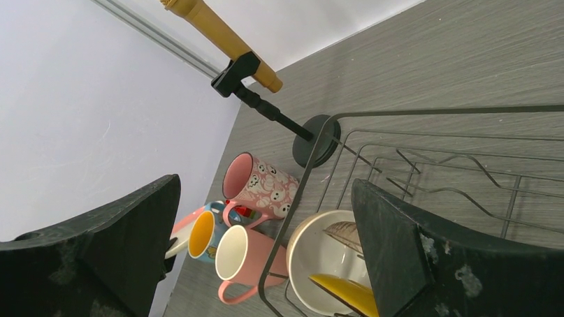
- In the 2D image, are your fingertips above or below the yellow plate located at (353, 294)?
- The fingertips appear above the yellow plate located at (353, 294) in the 2D image.
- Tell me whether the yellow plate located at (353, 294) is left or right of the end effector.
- Right, I think.
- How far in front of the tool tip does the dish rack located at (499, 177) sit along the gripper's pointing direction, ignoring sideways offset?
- 10 centimetres forward.
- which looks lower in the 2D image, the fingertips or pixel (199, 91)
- In the 2D image, the fingertips appear lower than pixel (199, 91).
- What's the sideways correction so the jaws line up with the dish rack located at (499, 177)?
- Probably 25 centimetres to the right.
